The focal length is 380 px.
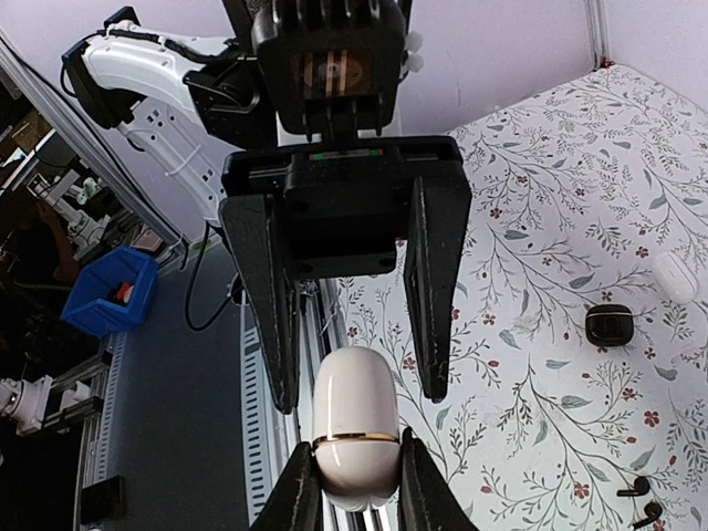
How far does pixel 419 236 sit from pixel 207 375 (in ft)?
1.670

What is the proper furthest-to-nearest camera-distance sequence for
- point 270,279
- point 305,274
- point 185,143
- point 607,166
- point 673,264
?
point 607,166 → point 185,143 → point 673,264 → point 305,274 → point 270,279

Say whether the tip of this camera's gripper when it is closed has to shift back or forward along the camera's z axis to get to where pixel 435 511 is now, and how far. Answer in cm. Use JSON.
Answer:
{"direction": "back", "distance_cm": 3.5}

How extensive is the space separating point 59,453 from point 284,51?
0.941 meters

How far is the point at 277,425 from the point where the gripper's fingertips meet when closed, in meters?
0.385

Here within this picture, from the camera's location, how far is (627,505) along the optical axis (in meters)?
0.225

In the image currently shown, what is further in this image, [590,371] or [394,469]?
[590,371]

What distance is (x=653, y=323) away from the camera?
1.016 ft

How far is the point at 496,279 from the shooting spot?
43.4cm

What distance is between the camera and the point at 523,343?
0.371 meters

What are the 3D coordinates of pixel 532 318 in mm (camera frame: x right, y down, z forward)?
(196, 60, 383)

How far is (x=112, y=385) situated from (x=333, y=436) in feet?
2.512

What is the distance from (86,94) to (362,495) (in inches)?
17.10

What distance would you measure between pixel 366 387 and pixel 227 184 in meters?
0.108

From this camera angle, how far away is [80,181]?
0.988 metres

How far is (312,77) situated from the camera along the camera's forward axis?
0.099 metres

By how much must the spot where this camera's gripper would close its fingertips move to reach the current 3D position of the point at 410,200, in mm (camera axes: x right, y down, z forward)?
(21, -77, 55)

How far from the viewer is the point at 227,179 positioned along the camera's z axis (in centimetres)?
15.4

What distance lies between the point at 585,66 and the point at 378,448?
908 millimetres

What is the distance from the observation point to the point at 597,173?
45.4cm

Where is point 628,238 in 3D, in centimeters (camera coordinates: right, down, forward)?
(33.5, -3.1, 37.8)

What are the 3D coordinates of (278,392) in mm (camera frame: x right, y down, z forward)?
(-27, 45, 125)

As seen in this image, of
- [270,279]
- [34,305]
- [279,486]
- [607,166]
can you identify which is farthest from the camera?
[34,305]

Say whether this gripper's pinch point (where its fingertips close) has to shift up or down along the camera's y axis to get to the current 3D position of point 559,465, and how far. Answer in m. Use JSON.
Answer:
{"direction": "down", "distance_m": 0.135}

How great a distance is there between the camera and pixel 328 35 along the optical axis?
0.083 m

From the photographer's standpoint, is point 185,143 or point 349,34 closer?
point 349,34

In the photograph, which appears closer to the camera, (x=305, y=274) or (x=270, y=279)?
(x=270, y=279)
